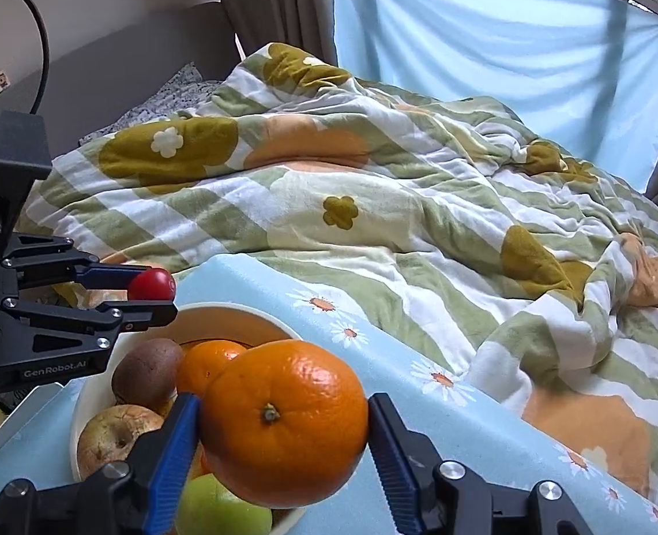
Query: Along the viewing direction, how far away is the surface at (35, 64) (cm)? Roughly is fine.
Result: Around 67 centimeters.
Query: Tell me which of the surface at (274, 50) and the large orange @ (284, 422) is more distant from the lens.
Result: Farther: the surface at (274, 50)
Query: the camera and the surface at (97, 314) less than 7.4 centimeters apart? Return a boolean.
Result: false
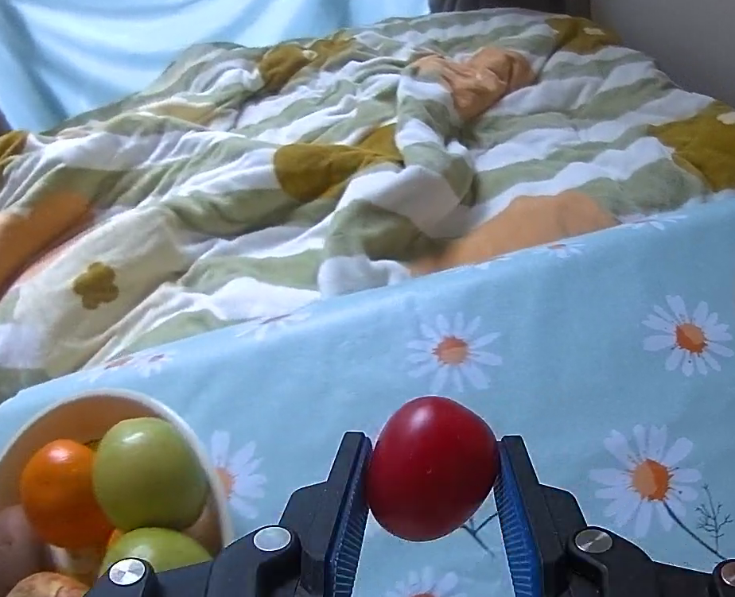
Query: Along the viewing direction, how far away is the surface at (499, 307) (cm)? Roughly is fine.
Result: Around 29 centimeters.
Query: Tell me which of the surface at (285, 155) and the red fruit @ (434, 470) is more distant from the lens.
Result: Farther: the surface at (285, 155)
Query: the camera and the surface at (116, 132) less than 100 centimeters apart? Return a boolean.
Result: true
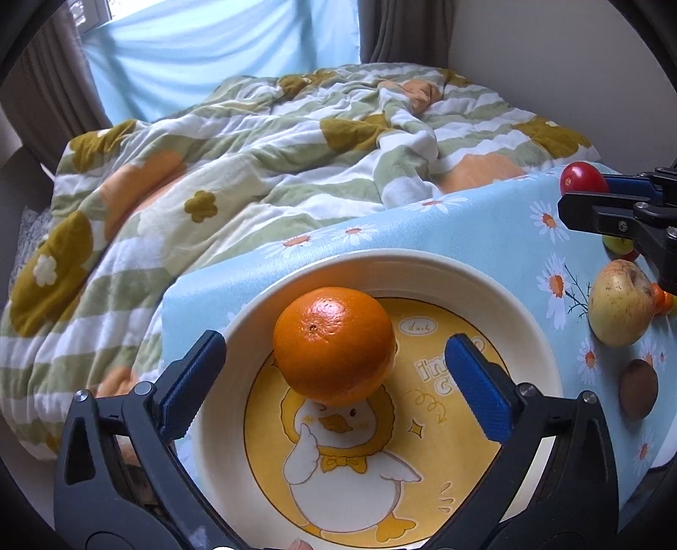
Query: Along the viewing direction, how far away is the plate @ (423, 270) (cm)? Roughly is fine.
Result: Around 15 centimeters.
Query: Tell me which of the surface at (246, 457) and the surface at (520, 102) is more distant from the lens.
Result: Farther: the surface at (520, 102)
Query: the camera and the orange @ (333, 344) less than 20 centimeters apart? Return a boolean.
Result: true
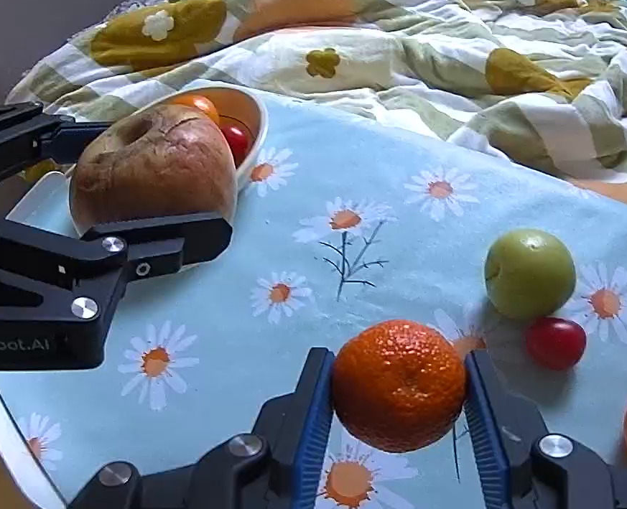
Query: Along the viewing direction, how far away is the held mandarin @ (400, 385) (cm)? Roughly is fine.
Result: Around 11 centimeters.
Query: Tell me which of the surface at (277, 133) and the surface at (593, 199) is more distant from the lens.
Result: Farther: the surface at (277, 133)
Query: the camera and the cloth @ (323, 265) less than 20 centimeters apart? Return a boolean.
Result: false
